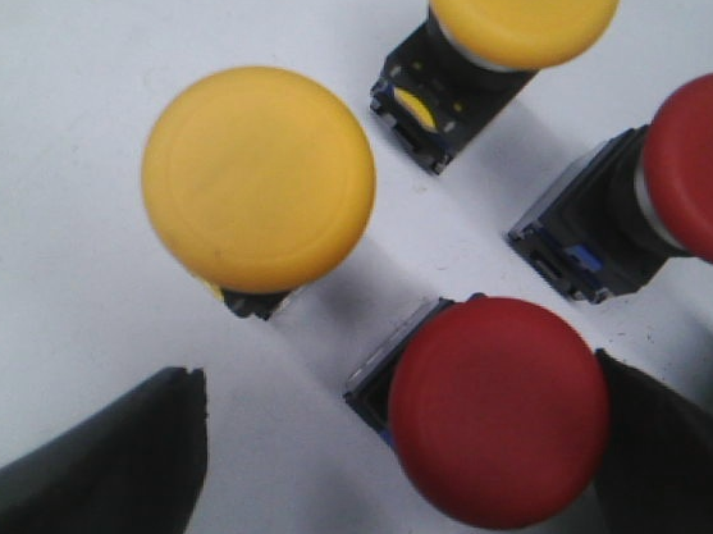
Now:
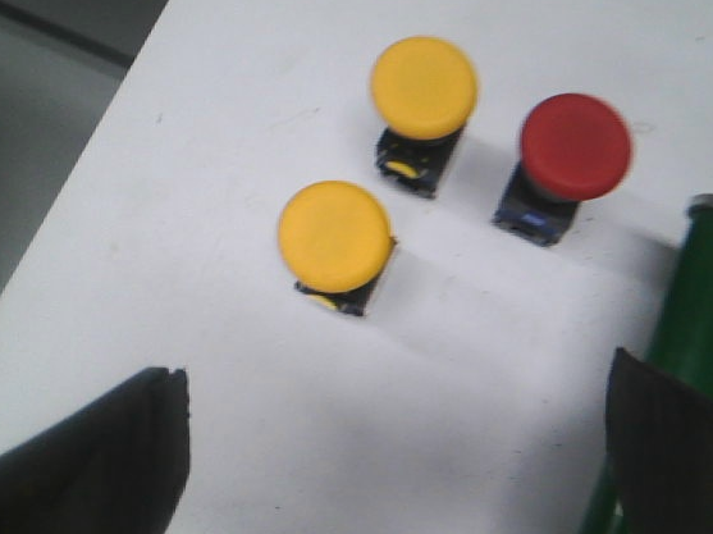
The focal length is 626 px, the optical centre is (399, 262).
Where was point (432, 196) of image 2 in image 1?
[435, 169]
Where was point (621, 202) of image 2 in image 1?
[694, 274]
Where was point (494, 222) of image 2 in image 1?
[511, 238]
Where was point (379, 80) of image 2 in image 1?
out of view
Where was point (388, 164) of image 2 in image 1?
[396, 92]
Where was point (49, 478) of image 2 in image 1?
on the gripper
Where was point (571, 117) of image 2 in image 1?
out of view
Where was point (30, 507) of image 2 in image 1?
on the gripper
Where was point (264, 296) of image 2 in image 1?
[121, 232]
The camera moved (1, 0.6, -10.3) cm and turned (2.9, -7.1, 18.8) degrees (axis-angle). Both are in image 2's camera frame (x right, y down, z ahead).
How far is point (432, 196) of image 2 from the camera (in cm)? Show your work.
Same point in image 1: (435, 169)
Lens distortion: small
With the camera's turn undone = (435, 169) rotated by (-2.9, 7.1, -18.8) degrees = (485, 180)
Parallax in x = 485 - 432 = 53 px
Pixels from centre = 485 - 399 = 86 px
Depth = (focal length * move right - pixels from centre * move ahead) / parallax = (626 * 1 - 86 * (-10.3)) / 53 = (626 - (-885.8)) / 53 = 1511.8 / 53 = 28.5 cm
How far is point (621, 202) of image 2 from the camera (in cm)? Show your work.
Same point in image 1: (694, 274)
Lens distortion: small
With the camera's turn undone = (694, 274) rotated by (-2.9, 7.1, -18.8) degrees = (786, 192)
Parallax in x = 786 - 621 = 165 px
Pixels from centre = 786 - 399 = 387 px
Depth = (focal length * move right - pixels from centre * move ahead) / parallax = (626 * 1 - 387 * (-10.3)) / 165 = (626 - (-3986.1)) / 165 = 4612.1 / 165 = 28.0 cm
